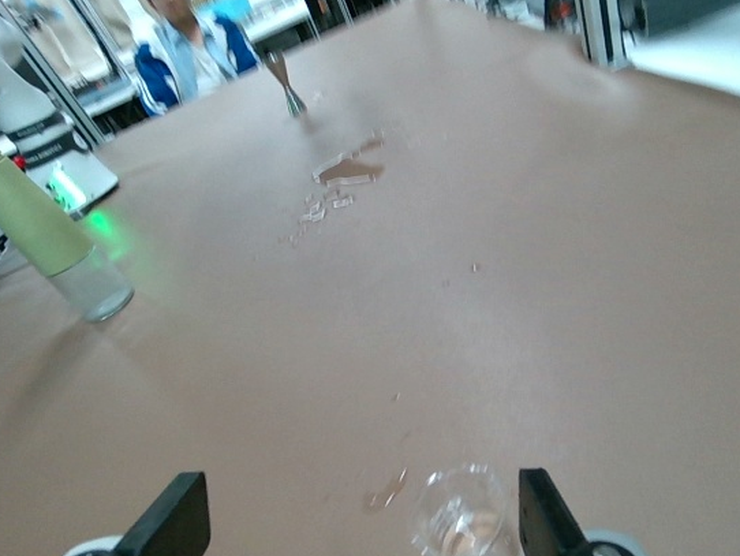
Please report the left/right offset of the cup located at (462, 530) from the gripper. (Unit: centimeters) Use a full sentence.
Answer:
Measured sideways from the fingers, the position of the cup located at (462, 530) is 4.8 centimeters right.
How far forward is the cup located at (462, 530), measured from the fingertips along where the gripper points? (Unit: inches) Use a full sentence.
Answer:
The approach-axis offset between the TCP and the cup located at (462, 530) is 5.4 inches.
